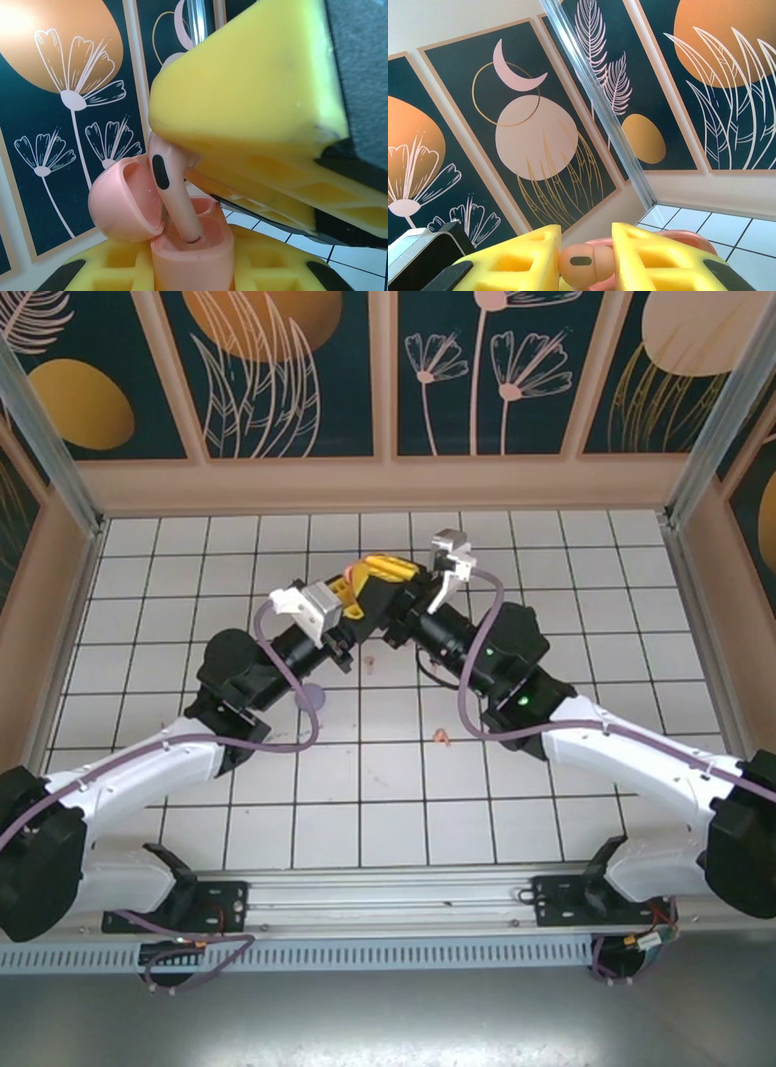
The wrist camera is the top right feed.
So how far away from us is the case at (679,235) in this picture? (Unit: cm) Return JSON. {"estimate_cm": 9.4}
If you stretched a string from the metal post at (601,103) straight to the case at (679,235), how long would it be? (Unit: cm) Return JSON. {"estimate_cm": 74.1}
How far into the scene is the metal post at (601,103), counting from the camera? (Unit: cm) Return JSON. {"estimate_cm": 81.0}
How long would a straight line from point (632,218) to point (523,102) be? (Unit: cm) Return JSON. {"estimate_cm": 54.2}
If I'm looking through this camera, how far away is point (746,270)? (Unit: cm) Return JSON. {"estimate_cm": 45.6}
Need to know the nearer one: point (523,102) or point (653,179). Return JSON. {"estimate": "point (523,102)"}
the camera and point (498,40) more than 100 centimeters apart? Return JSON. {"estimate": false}
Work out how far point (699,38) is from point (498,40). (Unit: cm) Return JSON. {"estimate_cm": 52.3}
